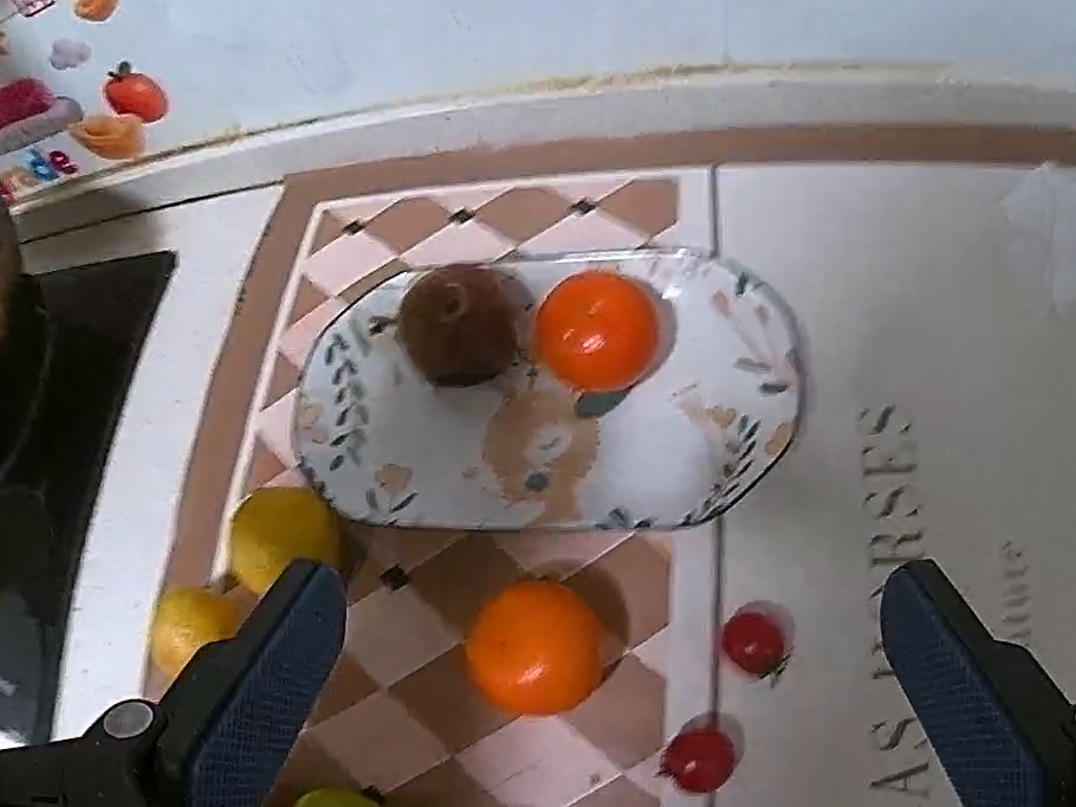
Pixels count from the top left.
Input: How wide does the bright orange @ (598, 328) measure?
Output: 6.1 cm
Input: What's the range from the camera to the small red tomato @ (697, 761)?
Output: 27.6 cm
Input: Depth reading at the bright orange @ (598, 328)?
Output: 35.0 cm
